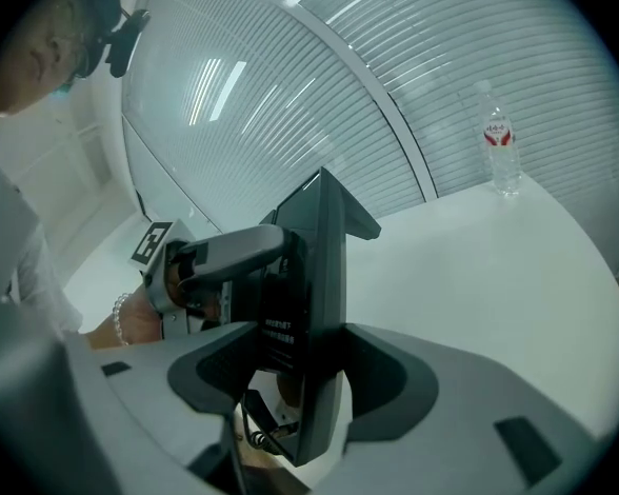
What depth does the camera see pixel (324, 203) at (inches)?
Pixel (324, 203) sits 4.6 inches from the camera.
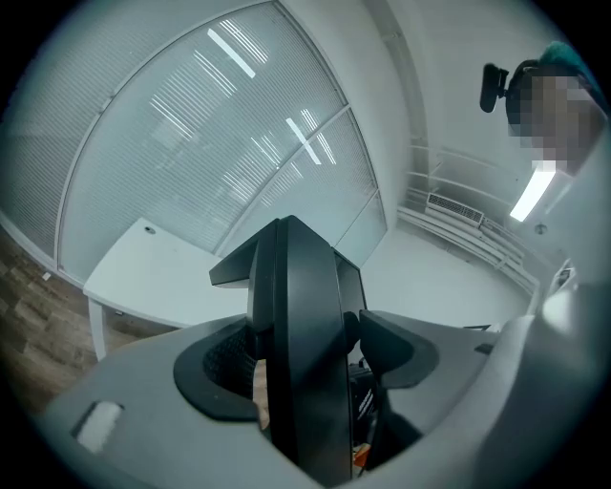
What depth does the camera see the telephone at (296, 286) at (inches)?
The telephone at (296, 286) sits 3.6 inches from the camera.
